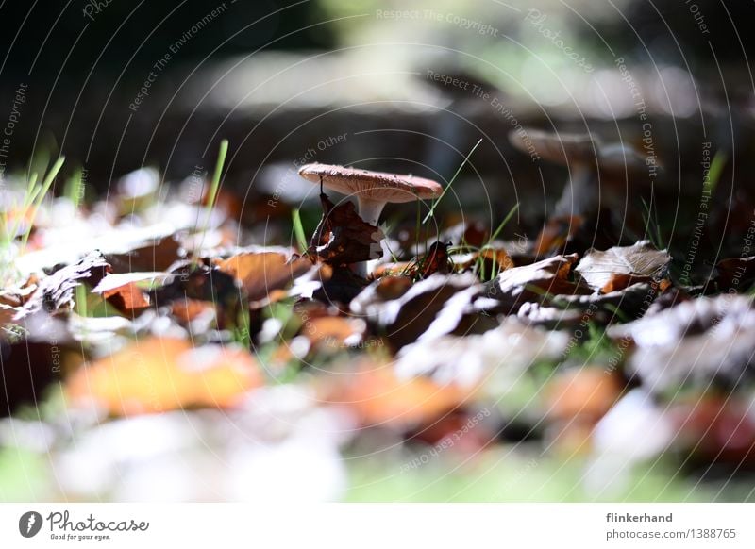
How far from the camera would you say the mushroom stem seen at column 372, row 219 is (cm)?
56.5 centimetres
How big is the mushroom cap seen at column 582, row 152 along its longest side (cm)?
10.0 centimetres
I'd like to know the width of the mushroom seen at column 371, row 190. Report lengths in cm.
7.3 centimetres
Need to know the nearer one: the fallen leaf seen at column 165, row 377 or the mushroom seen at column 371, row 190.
The fallen leaf
